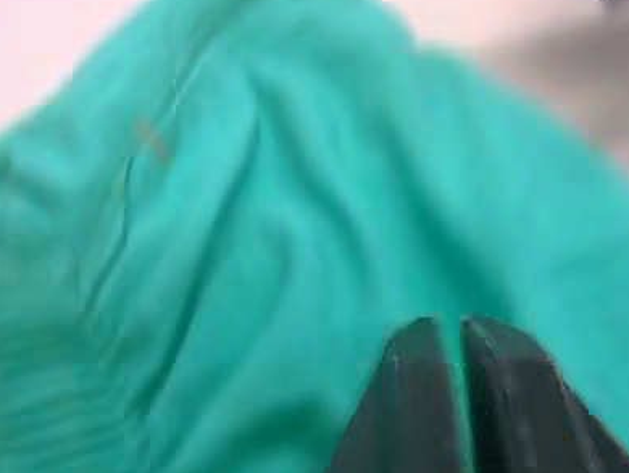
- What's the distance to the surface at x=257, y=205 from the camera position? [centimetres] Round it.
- 14 cm
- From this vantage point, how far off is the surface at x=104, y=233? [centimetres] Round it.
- 13 cm
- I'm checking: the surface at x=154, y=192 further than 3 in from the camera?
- Yes
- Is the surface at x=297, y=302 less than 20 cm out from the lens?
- Yes
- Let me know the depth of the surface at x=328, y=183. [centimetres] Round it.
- 14 cm
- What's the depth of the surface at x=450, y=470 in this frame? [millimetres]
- 60 mm
